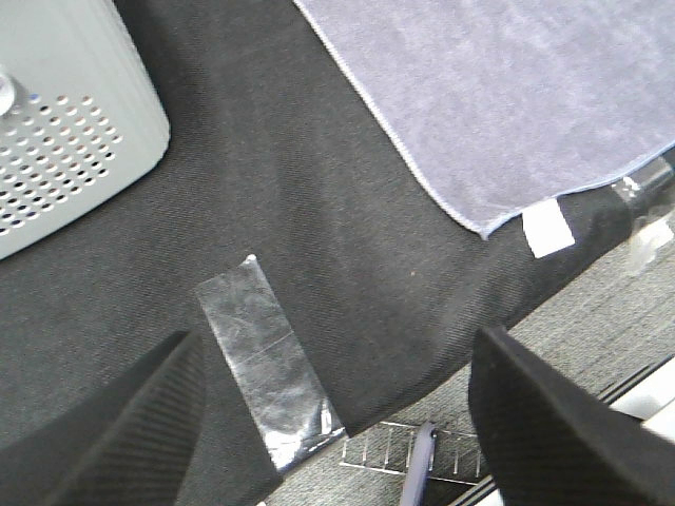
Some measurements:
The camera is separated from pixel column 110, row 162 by 346mm.
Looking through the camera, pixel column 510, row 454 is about 99mm away.
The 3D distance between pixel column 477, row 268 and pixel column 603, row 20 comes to 238mm.
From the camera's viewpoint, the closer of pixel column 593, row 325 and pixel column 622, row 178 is pixel column 622, row 178.
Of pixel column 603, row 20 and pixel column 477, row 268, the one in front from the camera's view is pixel column 477, row 268.
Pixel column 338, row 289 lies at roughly 346mm from the camera.
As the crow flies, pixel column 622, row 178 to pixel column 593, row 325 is 671mm.
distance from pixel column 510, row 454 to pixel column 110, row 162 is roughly 319mm
